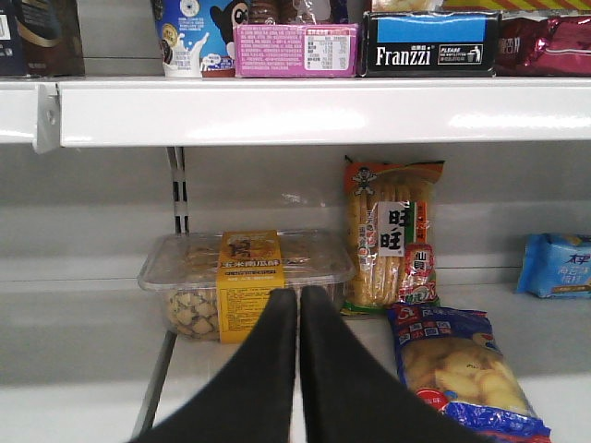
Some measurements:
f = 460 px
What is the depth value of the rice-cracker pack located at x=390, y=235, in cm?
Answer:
58.1 centimetres
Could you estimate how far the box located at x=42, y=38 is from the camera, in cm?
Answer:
33.8 centimetres
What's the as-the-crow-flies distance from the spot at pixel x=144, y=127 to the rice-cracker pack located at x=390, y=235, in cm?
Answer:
41.4 centimetres
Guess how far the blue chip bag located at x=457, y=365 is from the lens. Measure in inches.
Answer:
17.0 inches
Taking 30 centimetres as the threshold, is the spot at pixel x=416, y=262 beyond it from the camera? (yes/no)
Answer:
yes
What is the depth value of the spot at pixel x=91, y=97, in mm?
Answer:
220 millimetres
